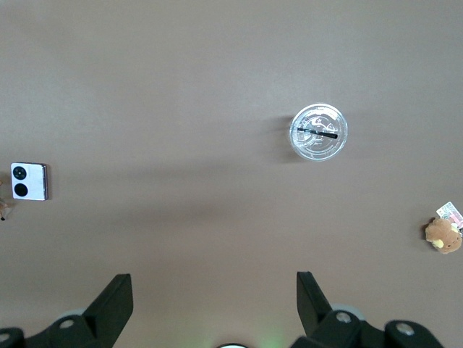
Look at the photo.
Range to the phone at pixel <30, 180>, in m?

about 0.635 m

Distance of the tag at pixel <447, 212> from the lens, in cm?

about 62.2 cm

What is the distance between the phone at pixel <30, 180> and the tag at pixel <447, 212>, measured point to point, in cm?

about 94.9 cm

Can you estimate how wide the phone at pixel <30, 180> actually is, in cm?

about 7.8 cm

